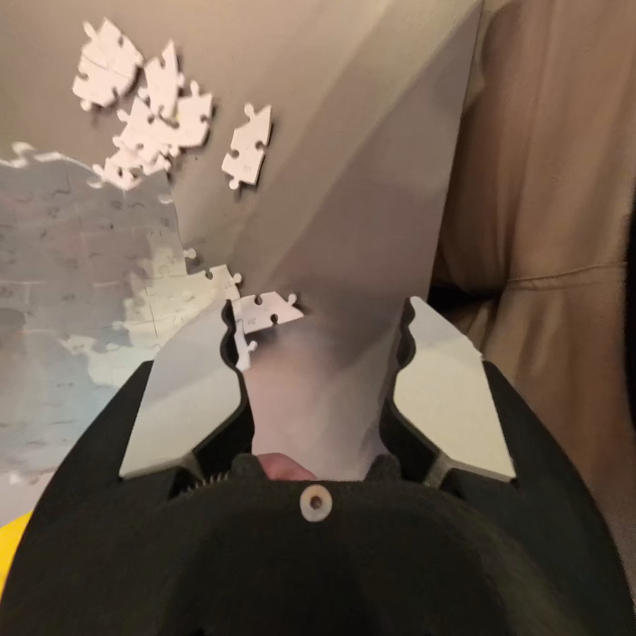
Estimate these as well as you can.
Determine whether the surface at (25,477) is positioned farther from the camera than the table at (318,172). Reply YES or NO.
NO.
Could you estimate how far the surface at (282,350) is from the camera? No need to be exact.
Close to 17cm.
For my depth test, please say which of the surface at (29,420) and the surface at (575,422) is the farther object.
The surface at (575,422) lies farther out.
Please determine how far apart the surface at (188,316) and the table at (318,172) are. No need to be exact.
11cm
Tell me how far into the scene the surface at (362,77) sits, measured from the camera. No need to be exact.
Somewhere near 14cm.
Need depth of the surface at (583,25) from the camera. No need to be exact.
I'd say 12cm.
